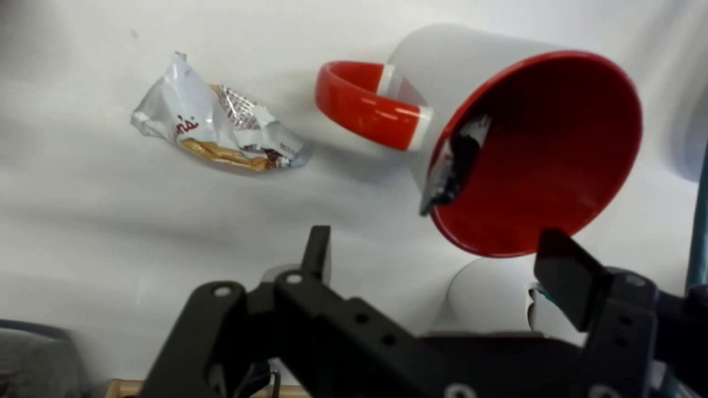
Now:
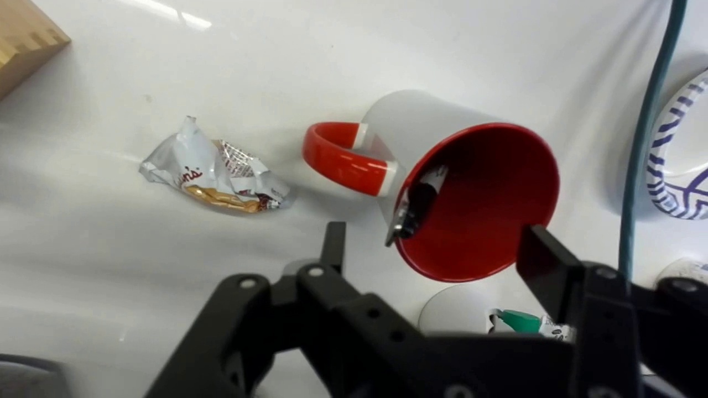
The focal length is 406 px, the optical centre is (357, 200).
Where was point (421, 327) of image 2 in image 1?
[449, 303]
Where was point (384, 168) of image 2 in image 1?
[416, 115]
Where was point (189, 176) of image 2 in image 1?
[183, 127]
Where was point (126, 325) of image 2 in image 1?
[132, 292]
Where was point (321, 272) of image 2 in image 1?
on the gripper
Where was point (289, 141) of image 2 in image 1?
[300, 86]
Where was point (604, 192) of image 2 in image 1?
[671, 149]
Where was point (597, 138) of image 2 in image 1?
[670, 84]
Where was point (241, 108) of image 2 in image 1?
[244, 46]
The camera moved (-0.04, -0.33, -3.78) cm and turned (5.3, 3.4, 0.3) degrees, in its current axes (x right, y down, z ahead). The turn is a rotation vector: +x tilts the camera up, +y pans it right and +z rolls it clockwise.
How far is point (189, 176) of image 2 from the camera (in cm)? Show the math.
In image 1: (183, 127)
Lens distortion: small
With the camera's turn undone = (183, 127) rotated by (-5.3, -3.4, -0.3) degrees = (156, 165)
Shift in x = 156 - 189 = -33 px
Pixels from centre = 156 - 357 = -201 px
Depth = (focal length × move right - pixels from centre × move ahead) / shift = (406 × (-0.04) - (-201) × (-3.78)) / (-33) = (-16.24 - 759.78) / (-33) = -776.02 / (-33) = 23.5 cm
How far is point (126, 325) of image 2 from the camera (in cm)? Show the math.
In image 1: (132, 292)
Lens distortion: small
With the camera's turn undone = (132, 292) rotated by (-5.3, -3.4, -0.3) degrees = (93, 338)
Shift in x = 93 - 126 = -33 px
Pixels from centre = 93 - 357 = -264 px
Depth = (focal length × move right - pixels from centre × move ahead) / shift = (406 × (-0.04) - (-264) × (-3.78)) / (-33) = (-16.24 - 997.92) / (-33) = -1014.16 / (-33) = 30.7 cm
